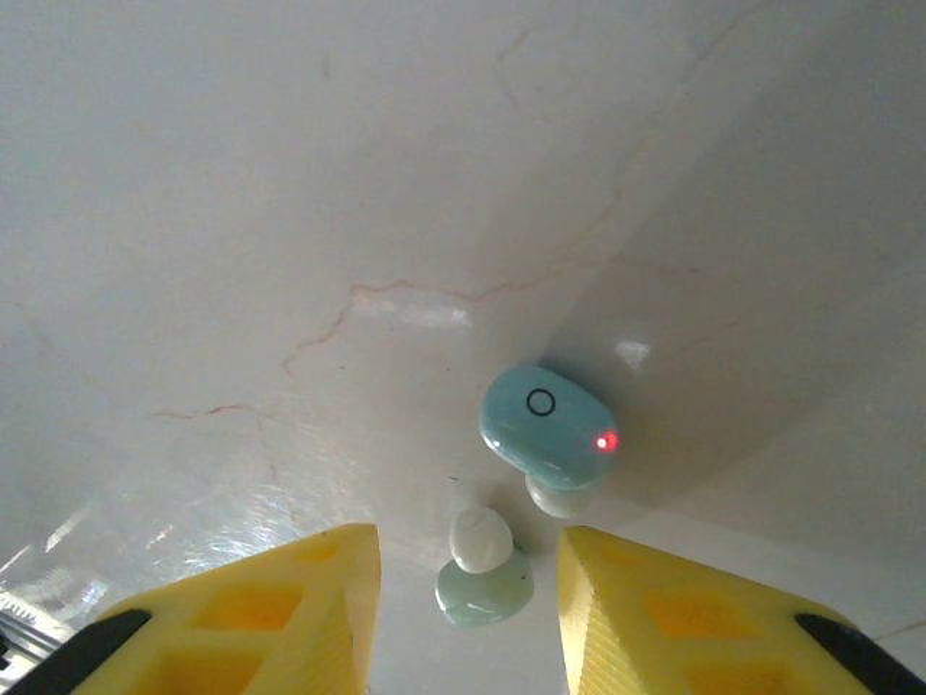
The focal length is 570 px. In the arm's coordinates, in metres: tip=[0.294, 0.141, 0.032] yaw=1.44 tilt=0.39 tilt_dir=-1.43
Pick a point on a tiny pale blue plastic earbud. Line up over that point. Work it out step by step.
Tiny pale blue plastic earbud: pixel (541, 420)
Where the gripper would land: (501, 481)
Error right in the picture ~ 0.009 m
Error up in the picture ~ 0.024 m
Picture right, in the arm's axes = (cos(yaw), sin(yaw)) = (cos(1.44), sin(1.44)) = (0.130, 0.991)
Picture up, in the arm's axes = (-sin(yaw), cos(yaw)) = (-0.991, 0.130)
Move = error right * picture right + error up * picture up = 0.009 * (0.130, 0.991) + 0.024 * (-0.991, 0.130) = (-0.023, 0.012) m
Goal = tip + move = (0.294, 0.141) + (-0.023, 0.012) = (0.271, 0.153) m
Distance to move = sqrt((-0.023)**2 + 0.012**2) = 0.026 m
Lined up already (within 0.02 m)? 0.026 >= 0.02, so no
